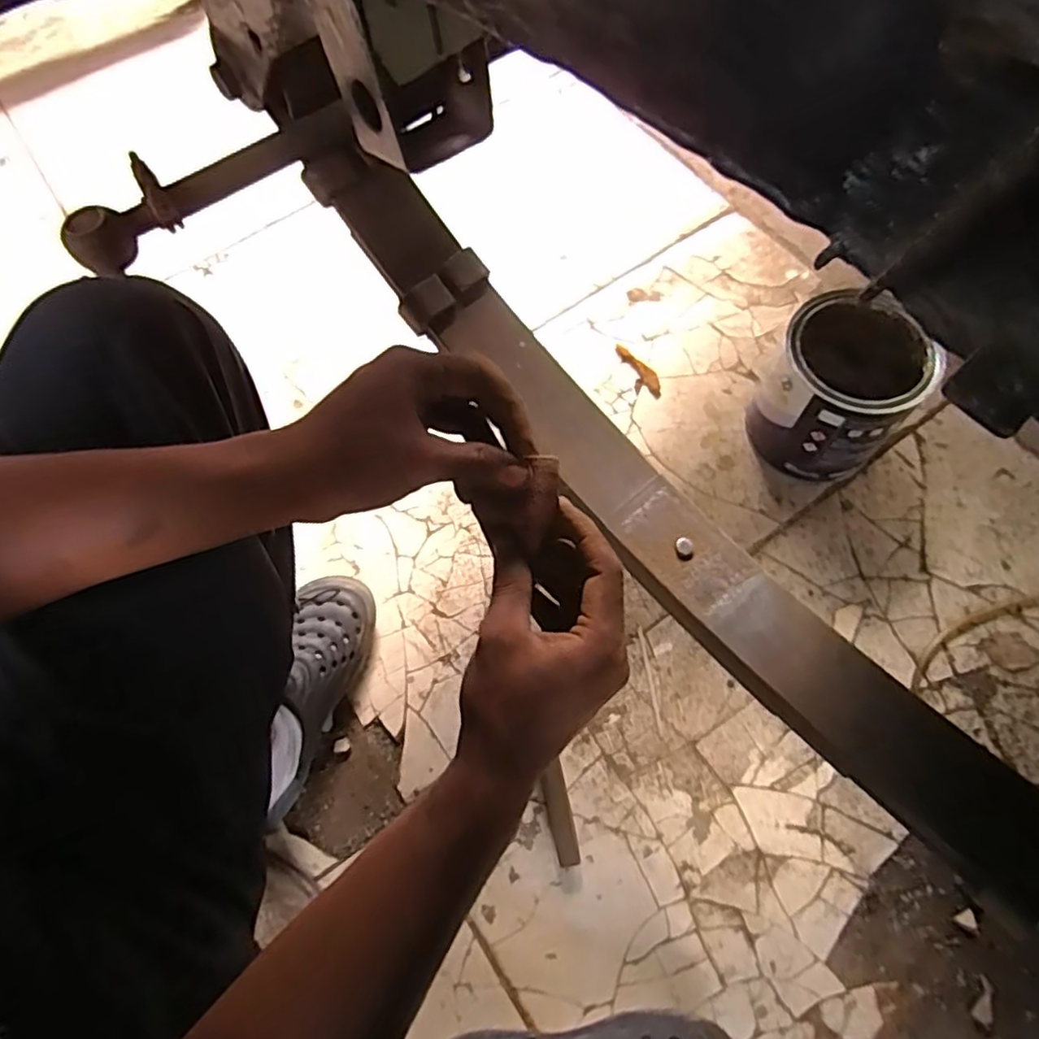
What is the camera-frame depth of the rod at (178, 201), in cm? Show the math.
Edges: (70, 256), (341, 101)
Physical size across the line of sight ≈ 21.2 cm
Size in the image = √((341 - 70)² + (256 - 101)²) = 312 px
Focal length ≈ 640 px
Depth = focal length · physical size / size in the image = 640 · 21.2 / 312 = 43.5 cm
